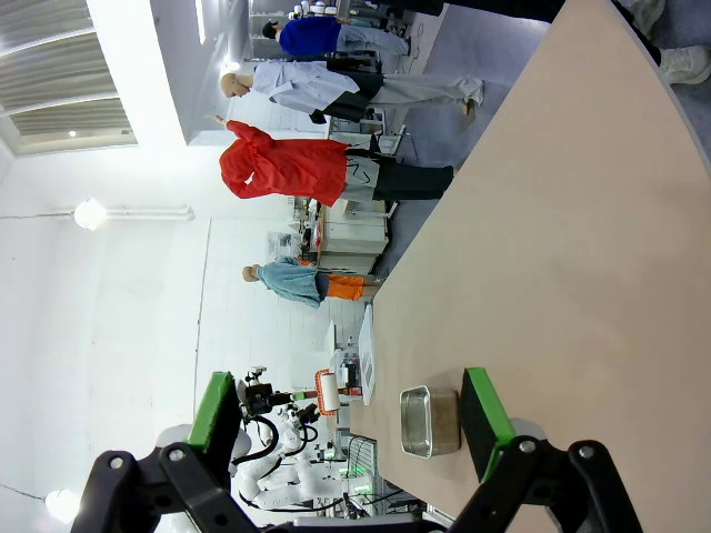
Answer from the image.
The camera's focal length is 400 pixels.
Depth reading at the surface at (x=622, y=147)?
[A] 0.57 meters [B] 0.30 meters
Answer: [B]
Need to know if the surface at (x=586, y=351) is further from the camera than the surface at (x=381, y=253).
[A] Yes [B] No
Answer: [B]
Which is nearest the camera out of the surface at (x=372, y=262) and the surface at (x=182, y=252)?
[A] the surface at (x=372, y=262) [B] the surface at (x=182, y=252)
Answer: [B]
I'd like the distance from the camera to the surface at (x=124, y=361).
[A] 10.76 meters [B] 4.10 meters [C] 6.64 meters [D] 17.44 meters
Answer: [B]
what is distance of the surface at (x=263, y=210) to the camera
[A] 2.57 meters [B] 5.22 meters
Answer: [B]
